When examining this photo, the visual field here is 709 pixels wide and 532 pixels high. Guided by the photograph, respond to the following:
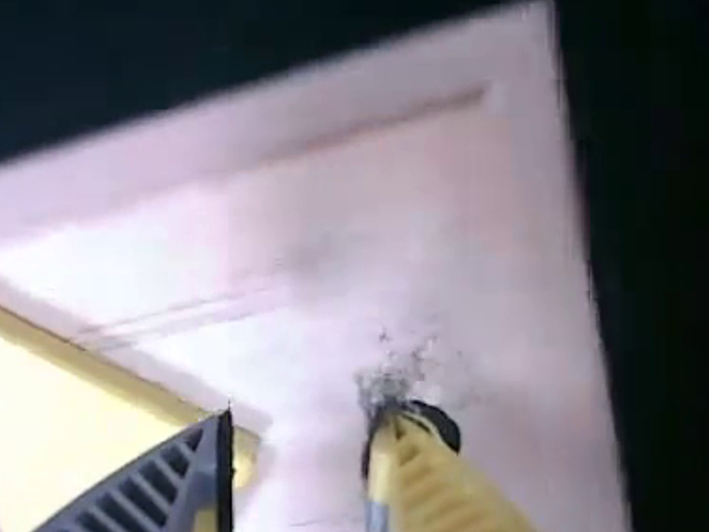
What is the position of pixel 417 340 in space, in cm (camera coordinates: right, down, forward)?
(1.0, 1.2, 14.0)

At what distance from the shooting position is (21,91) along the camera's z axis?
0.122 metres

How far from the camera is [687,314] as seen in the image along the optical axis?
0.144 meters

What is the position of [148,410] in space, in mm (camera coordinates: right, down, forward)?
(-34, 24, 137)

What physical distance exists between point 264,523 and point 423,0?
0.089m

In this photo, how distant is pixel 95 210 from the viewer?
0.126 meters

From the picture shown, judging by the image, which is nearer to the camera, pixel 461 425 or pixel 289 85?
pixel 289 85

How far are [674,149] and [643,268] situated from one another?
0.061 feet

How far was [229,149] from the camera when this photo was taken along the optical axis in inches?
4.93

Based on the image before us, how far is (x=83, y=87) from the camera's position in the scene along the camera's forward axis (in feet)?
0.403

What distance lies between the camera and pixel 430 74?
12.4cm

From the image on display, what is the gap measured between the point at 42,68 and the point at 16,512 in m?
0.076

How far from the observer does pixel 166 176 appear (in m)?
0.126

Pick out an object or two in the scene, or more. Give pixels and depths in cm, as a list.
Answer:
- wooden tray (155, 151): 12.4 cm

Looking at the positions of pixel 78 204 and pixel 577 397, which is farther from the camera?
pixel 577 397

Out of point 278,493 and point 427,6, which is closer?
point 427,6

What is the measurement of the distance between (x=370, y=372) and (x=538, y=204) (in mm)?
37

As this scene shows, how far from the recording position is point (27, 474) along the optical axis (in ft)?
0.457
